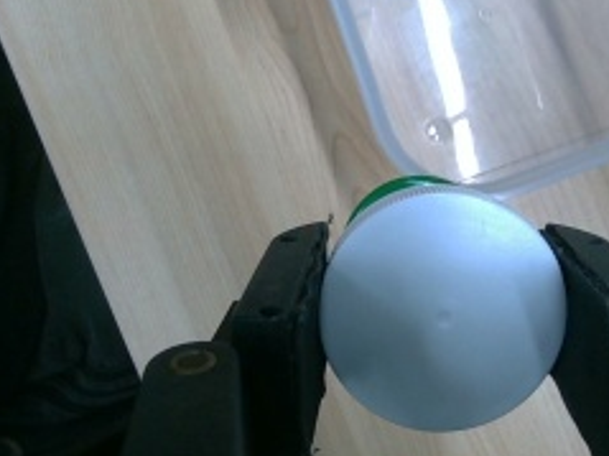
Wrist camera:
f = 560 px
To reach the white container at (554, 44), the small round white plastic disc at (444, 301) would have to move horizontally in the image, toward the right.
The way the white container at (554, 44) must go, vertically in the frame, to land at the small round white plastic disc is down.
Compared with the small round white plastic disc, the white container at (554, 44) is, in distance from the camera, farther.
